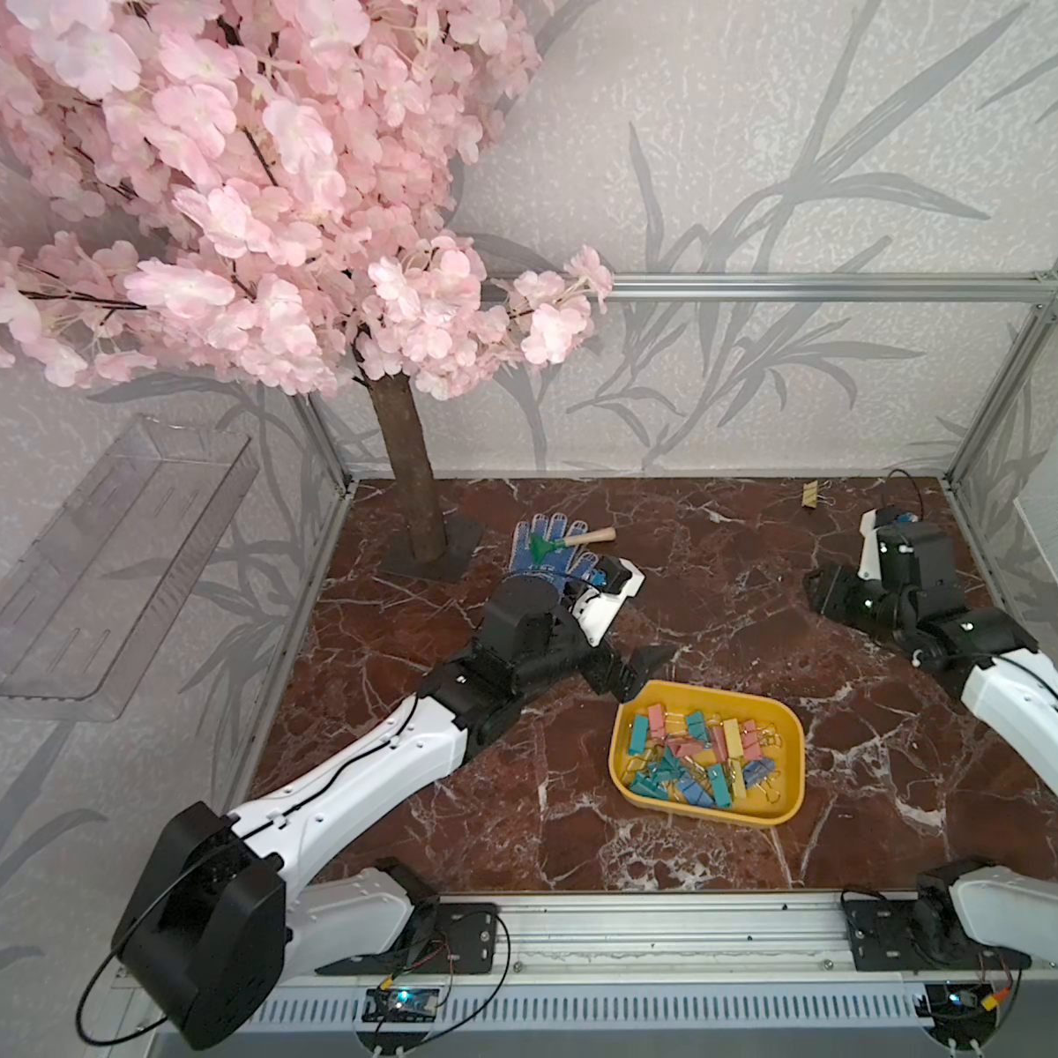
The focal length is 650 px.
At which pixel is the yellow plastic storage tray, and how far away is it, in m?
(725, 751), 0.873 m
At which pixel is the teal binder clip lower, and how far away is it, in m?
(639, 733), 0.889 m
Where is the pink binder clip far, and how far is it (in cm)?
(751, 728), 88.4 cm
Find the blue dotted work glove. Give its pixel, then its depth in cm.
(569, 557), 111.1 cm
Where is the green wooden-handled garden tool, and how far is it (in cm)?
(541, 547), 112.0 cm
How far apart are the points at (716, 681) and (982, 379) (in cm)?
70.2
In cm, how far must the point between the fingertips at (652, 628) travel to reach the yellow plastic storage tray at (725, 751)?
23.1
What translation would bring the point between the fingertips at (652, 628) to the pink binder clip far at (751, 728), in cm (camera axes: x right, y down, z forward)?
14.0, 15.4, 11.2
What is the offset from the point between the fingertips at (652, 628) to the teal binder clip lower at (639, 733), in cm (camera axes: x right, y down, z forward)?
-1.2, 16.1, 11.7
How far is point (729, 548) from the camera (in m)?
1.133
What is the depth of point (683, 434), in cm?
120.9
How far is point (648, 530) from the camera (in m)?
1.158
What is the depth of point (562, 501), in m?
1.201
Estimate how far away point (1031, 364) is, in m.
1.049
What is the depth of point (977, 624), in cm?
57.3
